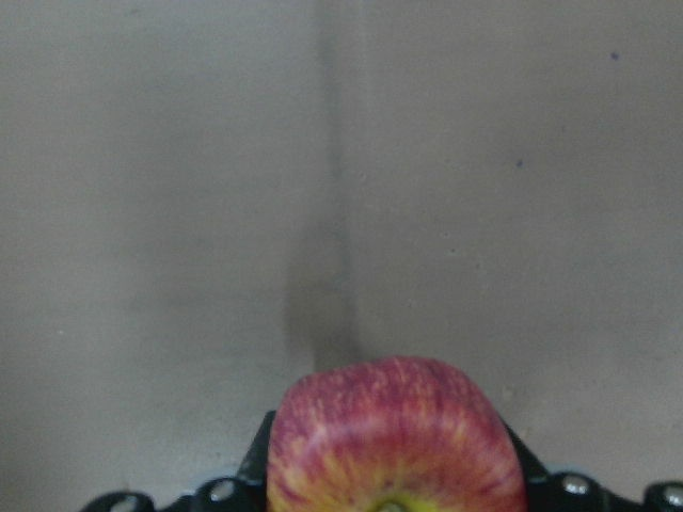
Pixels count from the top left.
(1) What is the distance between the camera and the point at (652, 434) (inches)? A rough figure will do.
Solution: 6 in
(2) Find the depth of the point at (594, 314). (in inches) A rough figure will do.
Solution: 6 in
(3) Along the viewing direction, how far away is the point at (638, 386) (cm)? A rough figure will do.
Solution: 16 cm
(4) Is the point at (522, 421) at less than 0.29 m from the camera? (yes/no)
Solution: yes
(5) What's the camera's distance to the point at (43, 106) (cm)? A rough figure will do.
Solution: 18 cm
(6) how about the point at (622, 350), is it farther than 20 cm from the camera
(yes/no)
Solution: no
